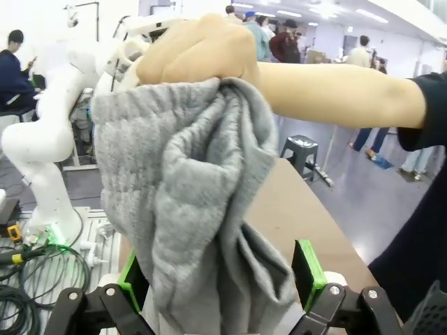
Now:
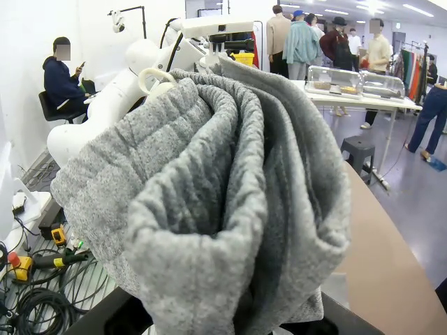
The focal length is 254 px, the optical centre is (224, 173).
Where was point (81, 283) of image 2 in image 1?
[39, 279]
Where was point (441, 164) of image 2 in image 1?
[387, 162]
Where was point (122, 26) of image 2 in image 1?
[76, 21]
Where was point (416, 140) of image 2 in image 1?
[361, 139]
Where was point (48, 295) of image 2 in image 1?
[10, 291]
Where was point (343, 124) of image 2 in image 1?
[288, 124]
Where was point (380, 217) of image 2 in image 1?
[318, 209]
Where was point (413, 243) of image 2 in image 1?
[357, 235]
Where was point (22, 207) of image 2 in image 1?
out of view
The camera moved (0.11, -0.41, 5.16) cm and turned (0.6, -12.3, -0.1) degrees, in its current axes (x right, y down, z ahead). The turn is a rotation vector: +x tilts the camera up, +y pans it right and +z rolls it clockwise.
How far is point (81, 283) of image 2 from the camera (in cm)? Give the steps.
Match in image 1: (39, 279)
Lens distortion: too large to triangulate
Estimated depth ≈ 60.8 cm
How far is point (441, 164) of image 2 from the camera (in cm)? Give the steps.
Match in image 1: (387, 162)
Lens distortion: too large to triangulate
Estimated depth ≈ 239.6 cm
